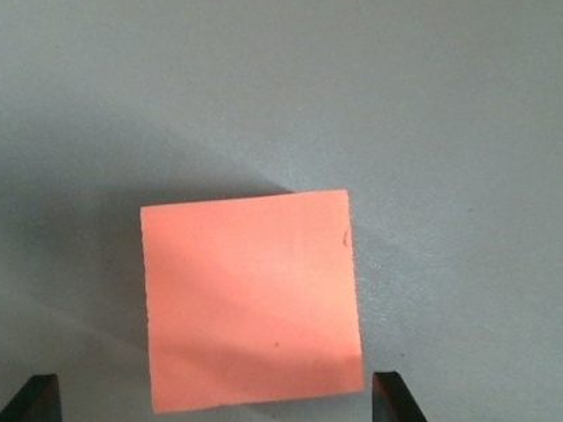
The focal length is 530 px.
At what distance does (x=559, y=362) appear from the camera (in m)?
0.228

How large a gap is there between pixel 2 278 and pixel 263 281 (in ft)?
0.371

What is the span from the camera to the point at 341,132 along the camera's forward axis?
8.64 inches

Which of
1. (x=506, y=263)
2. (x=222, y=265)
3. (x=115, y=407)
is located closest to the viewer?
(x=222, y=265)

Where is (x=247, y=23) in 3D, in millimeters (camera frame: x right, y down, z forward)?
(-14, -78, 216)

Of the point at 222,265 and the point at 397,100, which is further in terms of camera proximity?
the point at 397,100

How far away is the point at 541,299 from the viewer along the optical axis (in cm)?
22.8

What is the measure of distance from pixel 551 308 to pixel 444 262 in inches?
1.97

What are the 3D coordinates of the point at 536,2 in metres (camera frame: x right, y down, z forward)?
(0.112, -0.092, 0.233)

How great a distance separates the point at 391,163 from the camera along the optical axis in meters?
0.222

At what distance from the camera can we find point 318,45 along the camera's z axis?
22.0cm

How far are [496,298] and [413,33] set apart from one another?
0.116 meters

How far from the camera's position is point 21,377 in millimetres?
199

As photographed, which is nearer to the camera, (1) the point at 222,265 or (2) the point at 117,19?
(1) the point at 222,265

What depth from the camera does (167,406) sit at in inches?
5.86

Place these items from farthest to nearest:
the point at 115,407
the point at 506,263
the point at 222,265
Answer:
the point at 506,263 → the point at 115,407 → the point at 222,265

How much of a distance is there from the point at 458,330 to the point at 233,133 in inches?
4.80

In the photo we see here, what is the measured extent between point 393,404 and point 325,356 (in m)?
0.027

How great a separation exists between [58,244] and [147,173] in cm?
4.4

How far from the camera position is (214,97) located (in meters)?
0.213

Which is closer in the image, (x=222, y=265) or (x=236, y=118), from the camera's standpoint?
(x=222, y=265)

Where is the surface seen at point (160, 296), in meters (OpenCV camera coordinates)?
(-0.034, 0.024, 0.150)

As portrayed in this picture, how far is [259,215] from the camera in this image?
0.154 meters
